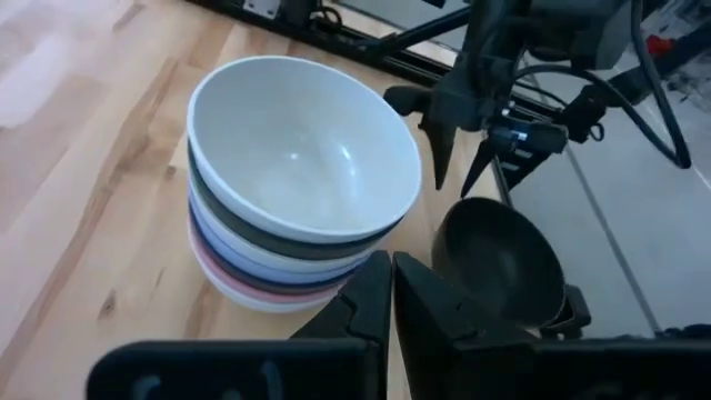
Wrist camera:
how far past the white bowl at x=301, y=146 is the point at x=678, y=241, depth-wise
No need to be exact.

79 in

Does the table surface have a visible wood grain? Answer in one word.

Yes

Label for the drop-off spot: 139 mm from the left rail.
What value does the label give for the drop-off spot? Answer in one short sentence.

The label gives 139 mm.

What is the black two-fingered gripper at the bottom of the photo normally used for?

Grasping and holding objects

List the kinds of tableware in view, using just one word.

Bowls

